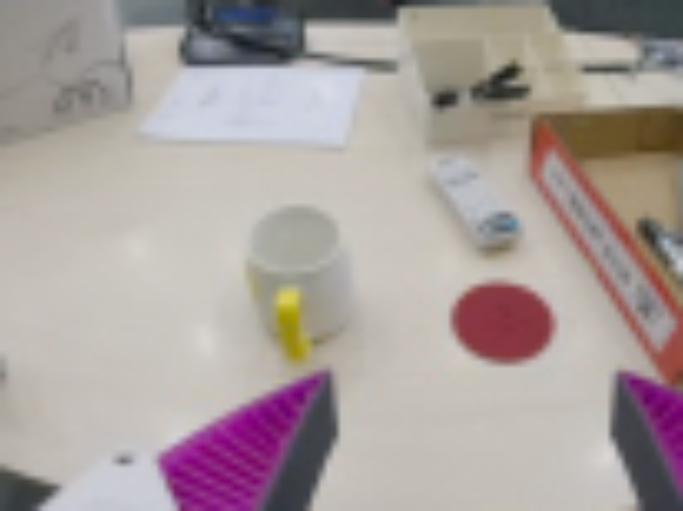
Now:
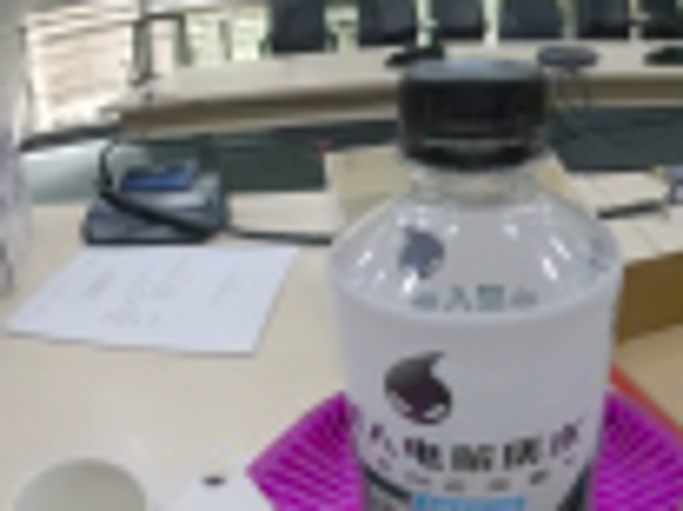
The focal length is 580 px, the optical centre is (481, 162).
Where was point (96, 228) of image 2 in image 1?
[193, 52]
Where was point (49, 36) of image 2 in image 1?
out of view
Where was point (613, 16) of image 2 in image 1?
out of view
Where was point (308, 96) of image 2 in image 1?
out of view
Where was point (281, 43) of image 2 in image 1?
out of view
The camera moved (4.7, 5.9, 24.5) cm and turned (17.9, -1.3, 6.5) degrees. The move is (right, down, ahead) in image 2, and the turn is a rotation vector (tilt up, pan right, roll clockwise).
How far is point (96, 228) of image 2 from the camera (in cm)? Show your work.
Same point in image 1: (193, 52)
Lens distortion: too large to triangulate
Depth ≈ 61.8 cm
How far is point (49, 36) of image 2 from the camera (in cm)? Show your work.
Same point in image 1: out of view, so can't triangulate
Depth ≈ 425.2 cm
